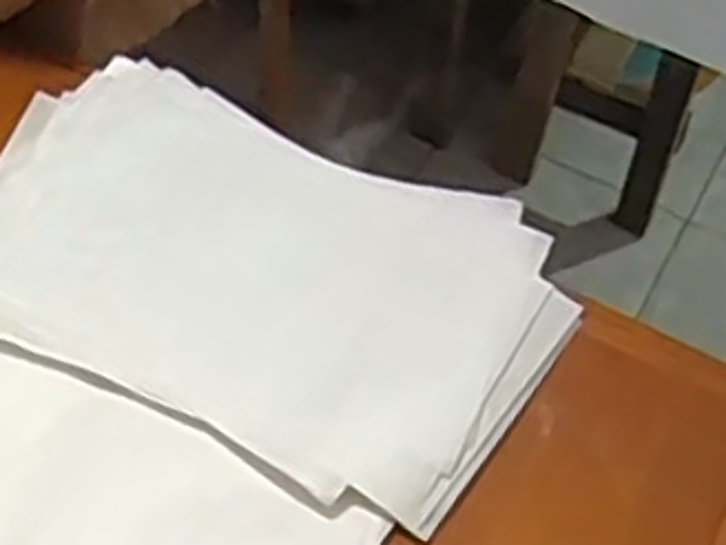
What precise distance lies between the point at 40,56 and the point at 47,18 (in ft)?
0.113

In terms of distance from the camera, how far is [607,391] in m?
0.897

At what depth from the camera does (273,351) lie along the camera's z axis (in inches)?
34.88

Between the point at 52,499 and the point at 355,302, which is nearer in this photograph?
the point at 52,499

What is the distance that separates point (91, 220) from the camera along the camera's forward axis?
944mm

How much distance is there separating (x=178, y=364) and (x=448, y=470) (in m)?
0.197

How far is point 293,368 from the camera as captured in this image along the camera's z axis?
34.41 inches

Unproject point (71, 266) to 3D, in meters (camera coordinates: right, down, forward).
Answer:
(-0.207, -0.004, 0.916)

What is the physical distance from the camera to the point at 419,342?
89.2 centimetres

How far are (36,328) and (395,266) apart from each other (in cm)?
25.5

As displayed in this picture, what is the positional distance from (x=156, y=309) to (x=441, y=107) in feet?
4.070

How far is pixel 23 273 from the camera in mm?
904

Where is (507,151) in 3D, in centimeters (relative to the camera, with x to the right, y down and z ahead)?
(23.5, -19.6, 208.4)

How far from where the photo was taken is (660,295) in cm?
191.0

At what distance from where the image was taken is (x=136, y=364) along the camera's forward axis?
34.31 inches

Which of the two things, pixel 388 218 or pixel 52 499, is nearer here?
pixel 52 499

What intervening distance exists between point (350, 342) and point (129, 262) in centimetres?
17.4

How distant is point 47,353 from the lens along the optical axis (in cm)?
87.1

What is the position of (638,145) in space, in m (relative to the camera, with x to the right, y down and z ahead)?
(0.429, -0.199, 2.000)

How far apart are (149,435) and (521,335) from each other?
259mm
